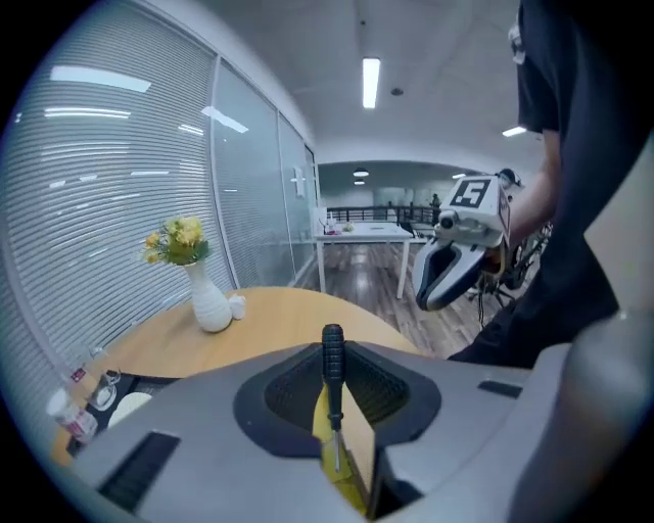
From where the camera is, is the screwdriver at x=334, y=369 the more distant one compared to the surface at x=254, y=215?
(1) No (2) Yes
(1)
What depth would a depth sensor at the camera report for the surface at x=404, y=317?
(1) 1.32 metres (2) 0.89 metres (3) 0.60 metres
(1)
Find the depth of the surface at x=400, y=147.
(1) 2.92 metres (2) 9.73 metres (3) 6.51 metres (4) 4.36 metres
(1)
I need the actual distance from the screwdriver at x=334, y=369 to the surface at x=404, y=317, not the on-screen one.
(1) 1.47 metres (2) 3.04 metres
(1)
